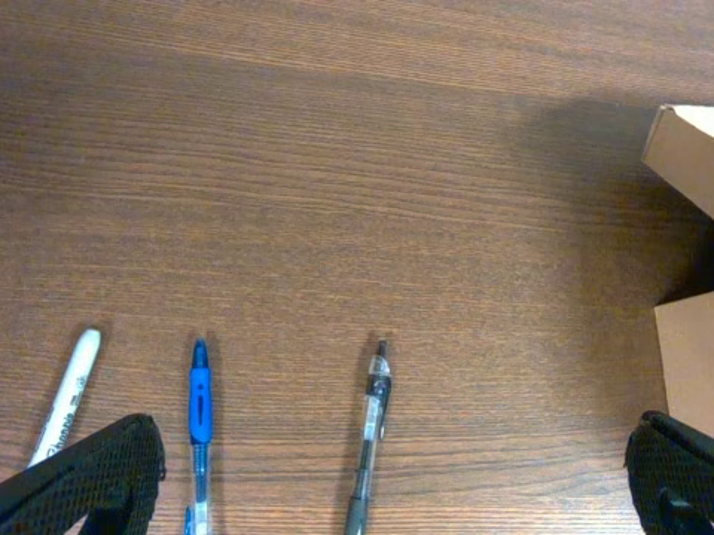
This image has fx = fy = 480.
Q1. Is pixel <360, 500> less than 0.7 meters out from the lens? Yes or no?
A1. yes

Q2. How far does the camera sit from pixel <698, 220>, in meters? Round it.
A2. 0.33 meters

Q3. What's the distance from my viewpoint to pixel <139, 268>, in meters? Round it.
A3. 0.30 meters

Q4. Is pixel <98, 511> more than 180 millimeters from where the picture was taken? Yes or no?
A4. no

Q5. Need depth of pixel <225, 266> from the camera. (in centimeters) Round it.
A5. 30 centimeters

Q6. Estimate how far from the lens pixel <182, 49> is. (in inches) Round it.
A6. 13 inches

